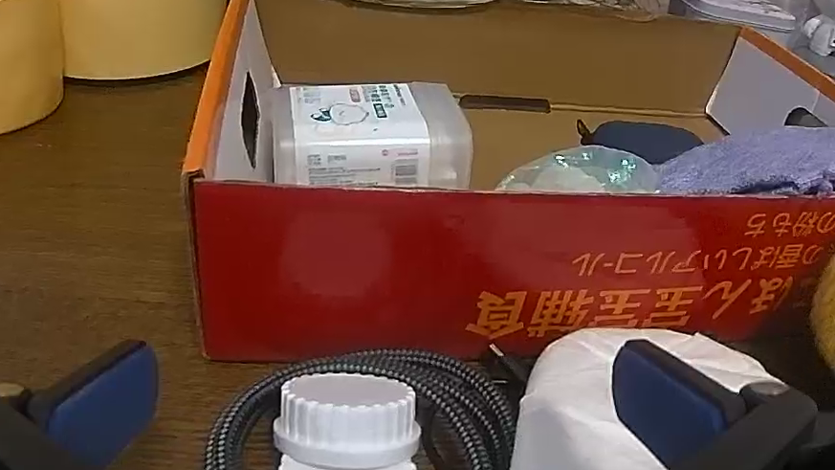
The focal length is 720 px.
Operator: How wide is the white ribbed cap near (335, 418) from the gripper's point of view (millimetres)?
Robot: 37 mm.
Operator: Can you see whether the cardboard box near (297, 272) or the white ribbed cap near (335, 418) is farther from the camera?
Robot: The cardboard box.
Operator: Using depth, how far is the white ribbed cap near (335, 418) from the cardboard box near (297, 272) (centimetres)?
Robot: 4.7 cm.
